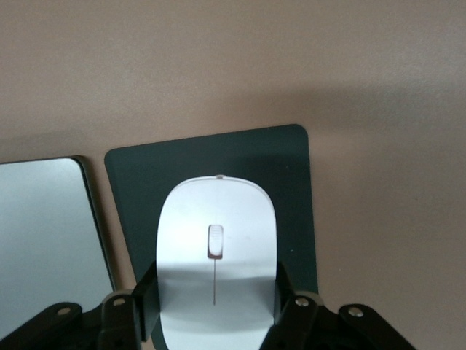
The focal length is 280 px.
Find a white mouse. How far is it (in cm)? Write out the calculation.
Location: (215, 258)
Opposite edges: (156, 262), (276, 262)
Apparent size = 276 - 156 = 120 px
Physical size ≈ 5.6 cm
Depth = focal length * physical size / apparent size = 280 * 5.6 / 120 = 13.1 cm
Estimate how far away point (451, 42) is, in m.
0.20
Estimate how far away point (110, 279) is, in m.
0.25
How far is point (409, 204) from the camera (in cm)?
23.2
